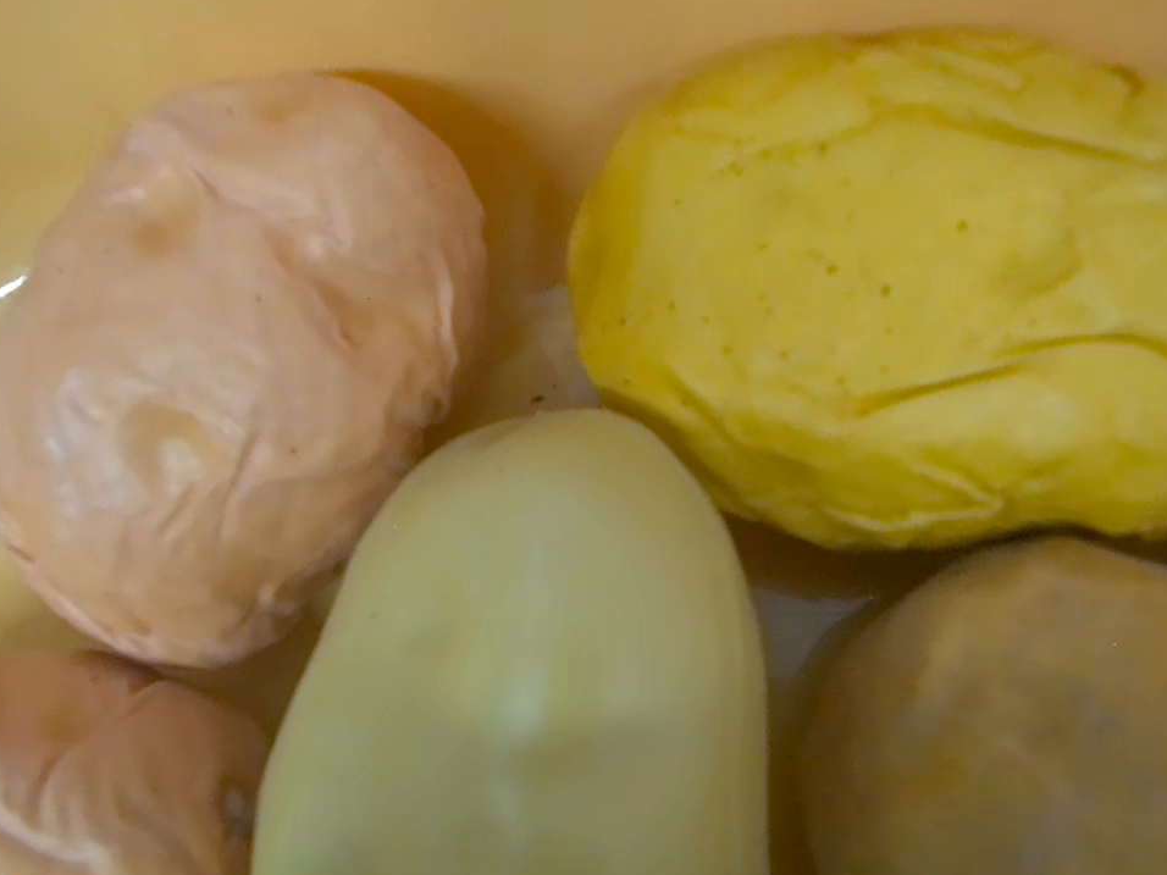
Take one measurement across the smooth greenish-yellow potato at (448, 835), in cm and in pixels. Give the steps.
Real span: about 5.6 cm
Endpoints: (255, 835), (768, 835)
Span in the image = 768 - 255 = 513 px
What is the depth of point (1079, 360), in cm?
8.8
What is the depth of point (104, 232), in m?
0.101
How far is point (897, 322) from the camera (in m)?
0.089
